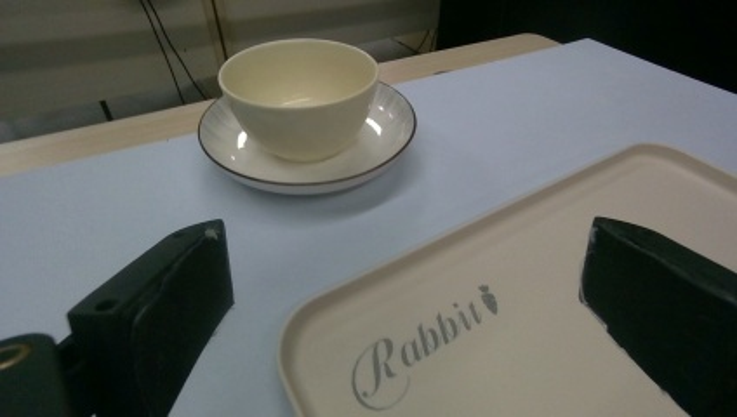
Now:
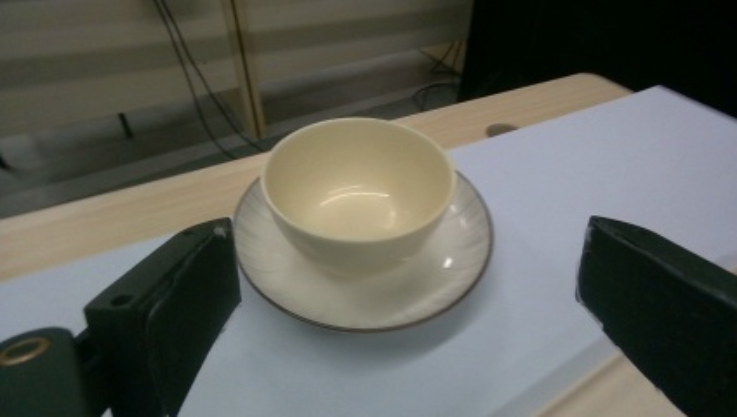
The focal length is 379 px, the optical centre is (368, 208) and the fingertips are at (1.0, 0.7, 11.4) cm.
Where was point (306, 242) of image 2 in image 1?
[259, 120]
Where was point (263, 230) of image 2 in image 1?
[226, 135]
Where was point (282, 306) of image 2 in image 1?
[241, 174]
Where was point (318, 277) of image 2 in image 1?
[273, 167]
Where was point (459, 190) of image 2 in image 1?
[387, 91]
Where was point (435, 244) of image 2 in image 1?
[370, 139]
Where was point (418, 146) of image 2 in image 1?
[353, 58]
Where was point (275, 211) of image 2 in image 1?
[230, 94]
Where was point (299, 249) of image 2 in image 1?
[254, 134]
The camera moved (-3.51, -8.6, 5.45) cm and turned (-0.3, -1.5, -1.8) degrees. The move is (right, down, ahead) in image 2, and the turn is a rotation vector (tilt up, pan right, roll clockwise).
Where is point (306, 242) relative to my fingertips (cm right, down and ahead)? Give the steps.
Same point in image 1: (259, 120)
Lens distortion: small
Corrected for the turn = (259, 120) rotated by (0.3, 1.5, 1.8) degrees = (272, 115)
Parallax in y = 115 - 242 = -127 px
Pixels from centre = 115 - 208 = -93 px
Depth = (focal length × move down - pixels from centre × move ahead) / parallax = (379 × (-8.6) - (-93) × 5.45) / (-127) = (-3259.4 - (-506.85)) / (-127) = -2752.55 / (-127) = 21.7 cm
Right of the camera = (x - centre x) × depth / focal length = (306 - 368) × 21.7 / 379 = -3.5 cm
Down from the camera = (y - centre y) × depth / focal length = (242 - 208) × 21.7 / 379 = 1.9 cm
Offset = (right, down, depth) - fingertips = (-3.5, 1.9, 21.7) - (1.0, 0.7, 11.4) = (-4.5, 1.2, 10.3) cm
Would the fingertips close on that exact spot? no
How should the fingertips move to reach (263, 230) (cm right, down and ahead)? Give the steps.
Same point in image 1: (226, 135)
Lens distortion: small
Corrected for the turn = (226, 135) rotated by (0.3, 1.5, 1.8) degrees = (239, 129)
Parallax in y = 129 - 230 = -101 px
Pixels from centre = 129 - 208 = -79 px
Depth = (focal length × move down - pixels from centre × move ahead) / parallax = (379 × (-8.6) - (-79) × 5.45) / (-101) = (-3259.4 - (-430.55)) / (-101) = -2828.85 / (-101) = 28.0 cm
Right of the camera = (x - centre x) × depth / focal length = (263 - 368) × 28.0 / 379 = -7.8 cm
Down from the camera = (y - centre y) × depth / focal length = (230 - 208) × 28.0 / 379 = 1.6 cm
Offset = (right, down, depth) - fingertips = (-7.8, 1.6, 28.0) - (1.0, 0.7, 11.4) = (-8.8, 0.9, 16.6) cm
Would the fingertips close on that exact spot? no
